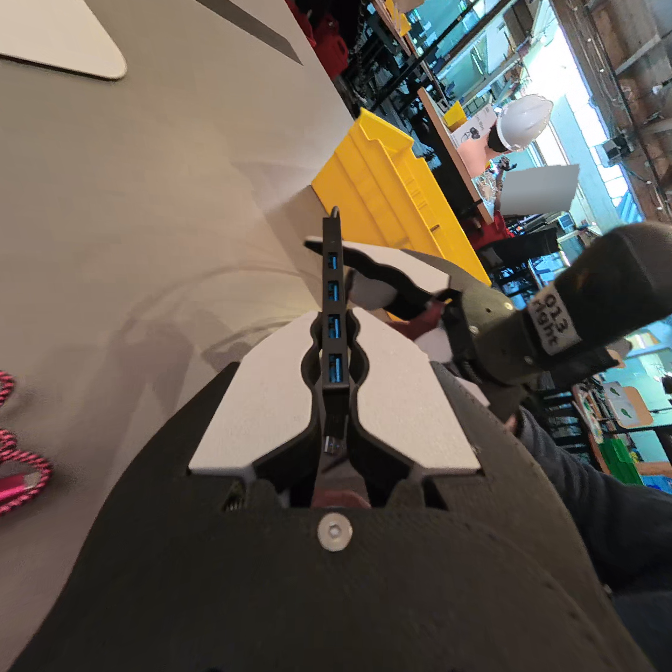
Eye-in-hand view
Of the two, pixel column 464, row 338 and pixel column 387, row 12, the one nearest the camera is pixel column 464, row 338.
Pixel column 361, row 146 appears at a camera distance of 0.32 m.
Comparing how far pixel column 645, row 32 and pixel column 530, row 112 are from the camera, the farther is pixel column 645, row 32.
The distance from the camera to pixel column 487, row 21 comes out to 3.92 m.
Pixel column 669, row 101 is at a depth of 4.13 m.
